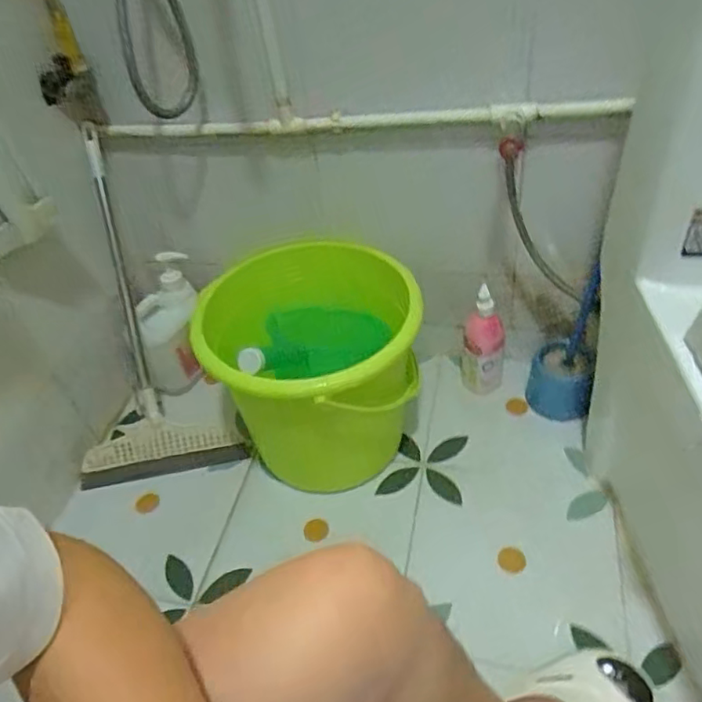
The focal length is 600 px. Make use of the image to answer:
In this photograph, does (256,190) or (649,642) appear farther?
(256,190)

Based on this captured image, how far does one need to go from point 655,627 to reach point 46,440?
0.98 meters

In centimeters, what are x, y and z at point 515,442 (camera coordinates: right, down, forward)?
(28.1, 15.7, 103.0)

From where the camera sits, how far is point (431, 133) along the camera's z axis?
2.876 feet

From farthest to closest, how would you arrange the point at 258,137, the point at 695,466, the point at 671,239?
the point at 258,137 → the point at 695,466 → the point at 671,239

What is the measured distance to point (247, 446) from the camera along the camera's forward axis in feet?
3.45

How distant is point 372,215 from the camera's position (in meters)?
1.06

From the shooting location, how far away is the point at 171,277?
1150mm

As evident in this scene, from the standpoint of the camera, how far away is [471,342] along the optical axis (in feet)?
3.47

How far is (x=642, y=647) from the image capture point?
776 millimetres

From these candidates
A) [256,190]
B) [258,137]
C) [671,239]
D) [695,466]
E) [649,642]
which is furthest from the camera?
[256,190]

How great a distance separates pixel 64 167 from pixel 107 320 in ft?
0.92

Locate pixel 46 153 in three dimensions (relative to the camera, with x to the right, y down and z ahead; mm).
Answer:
(-495, -321, 978)

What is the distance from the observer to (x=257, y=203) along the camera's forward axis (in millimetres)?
1115

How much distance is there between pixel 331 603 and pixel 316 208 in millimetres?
810

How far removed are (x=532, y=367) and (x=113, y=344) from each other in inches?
30.60

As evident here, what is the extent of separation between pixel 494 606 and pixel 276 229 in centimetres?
75.1

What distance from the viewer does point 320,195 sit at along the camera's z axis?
105.5cm

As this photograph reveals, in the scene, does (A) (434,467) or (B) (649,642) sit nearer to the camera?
(B) (649,642)

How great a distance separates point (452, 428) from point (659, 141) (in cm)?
59.4

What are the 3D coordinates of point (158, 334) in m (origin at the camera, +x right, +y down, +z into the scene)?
(-0.359, -0.031, 1.121)

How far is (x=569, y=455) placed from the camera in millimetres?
987
